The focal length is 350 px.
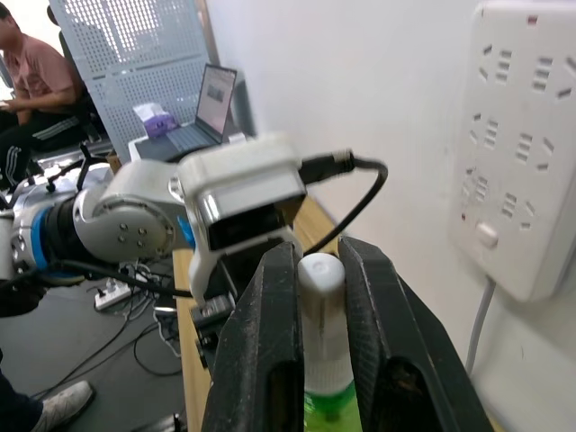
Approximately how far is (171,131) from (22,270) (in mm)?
1177

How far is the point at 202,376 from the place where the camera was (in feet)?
1.381

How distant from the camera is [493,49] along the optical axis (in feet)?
0.634

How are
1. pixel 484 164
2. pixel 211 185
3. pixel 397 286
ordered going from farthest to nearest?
pixel 484 164
pixel 211 185
pixel 397 286

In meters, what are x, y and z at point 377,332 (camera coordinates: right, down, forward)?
(0.016, 0.021, 0.063)

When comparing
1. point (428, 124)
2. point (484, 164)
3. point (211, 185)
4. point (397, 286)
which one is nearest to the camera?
point (397, 286)

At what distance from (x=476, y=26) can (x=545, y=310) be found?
0.199 m

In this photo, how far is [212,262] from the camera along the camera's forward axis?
0.166 metres

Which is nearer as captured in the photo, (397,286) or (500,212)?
(397,286)

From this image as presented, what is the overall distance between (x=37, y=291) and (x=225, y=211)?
21.4cm

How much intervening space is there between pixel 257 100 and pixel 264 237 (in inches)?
27.40

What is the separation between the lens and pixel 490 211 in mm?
235

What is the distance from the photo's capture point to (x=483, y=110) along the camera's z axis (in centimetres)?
21.3

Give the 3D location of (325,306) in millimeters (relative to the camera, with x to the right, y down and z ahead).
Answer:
(9, 24, 91)

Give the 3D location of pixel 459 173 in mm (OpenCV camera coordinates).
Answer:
(123, -29, 251)

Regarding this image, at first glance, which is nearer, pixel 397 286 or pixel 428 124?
pixel 397 286

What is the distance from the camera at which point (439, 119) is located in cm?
28.6

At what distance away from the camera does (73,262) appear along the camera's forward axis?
0.243 m

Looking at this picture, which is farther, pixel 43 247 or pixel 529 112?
pixel 43 247

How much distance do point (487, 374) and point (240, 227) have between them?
31.5 cm

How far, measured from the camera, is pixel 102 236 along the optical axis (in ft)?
0.760

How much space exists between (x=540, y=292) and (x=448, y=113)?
14.4cm

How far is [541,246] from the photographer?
207mm
